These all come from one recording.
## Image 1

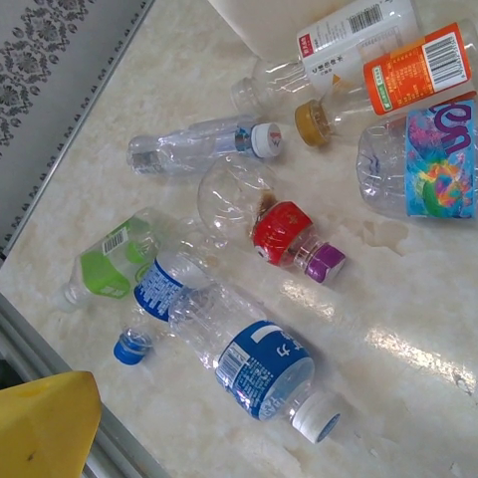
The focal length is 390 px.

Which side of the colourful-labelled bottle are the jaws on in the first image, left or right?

left

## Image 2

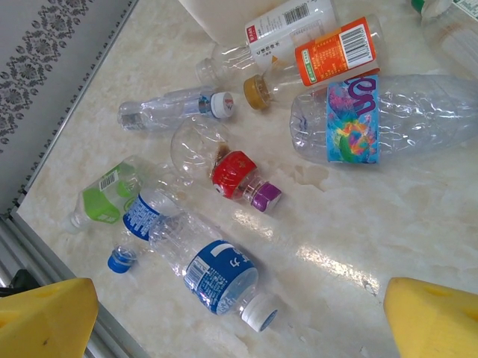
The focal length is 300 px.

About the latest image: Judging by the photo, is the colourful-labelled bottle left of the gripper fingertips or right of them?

right

